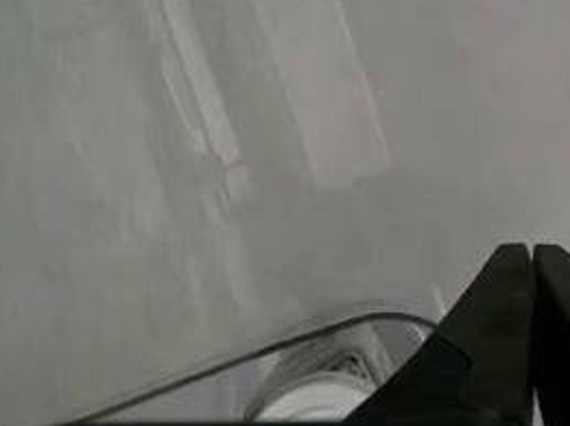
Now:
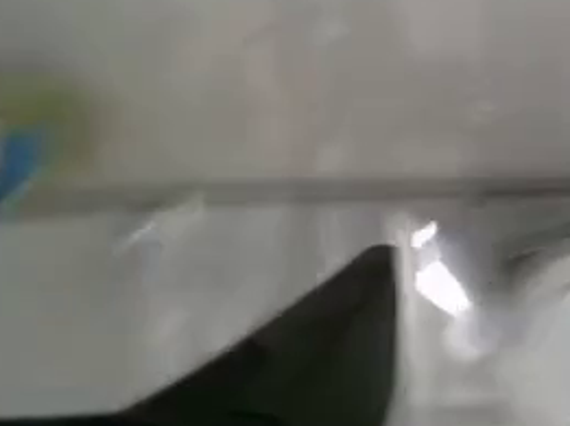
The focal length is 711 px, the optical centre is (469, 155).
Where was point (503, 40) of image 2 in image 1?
[182, 243]
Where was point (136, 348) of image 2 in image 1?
out of view
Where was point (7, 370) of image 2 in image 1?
out of view
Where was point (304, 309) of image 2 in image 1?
on the gripper
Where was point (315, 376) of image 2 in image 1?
on the gripper
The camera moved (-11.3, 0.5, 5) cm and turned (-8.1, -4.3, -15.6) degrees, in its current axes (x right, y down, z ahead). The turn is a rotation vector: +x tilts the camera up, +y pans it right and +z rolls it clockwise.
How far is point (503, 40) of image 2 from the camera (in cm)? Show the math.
Same point in image 1: (182, 243)
Lens distortion: small
Without the rotation = (182, 243) rotated by (8.1, 4.3, 15.6) degrees = (243, 71)
Parallax in x = 243 - 503 = -260 px
Pixels from centre = 243 - 469 = -226 px
Depth = (focal length * move right - pixels from centre * move ahead) / parallax = (711 * (-11.3) - (-226) * 5) / (-260) = (-8034.3 - (-1130)) / (-260) = -6904.3 / (-260) = 26.6 cm
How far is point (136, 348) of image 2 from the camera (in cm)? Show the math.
Same point in image 1: out of view, so can't triangulate
Estimated depth ~ 26.7 cm
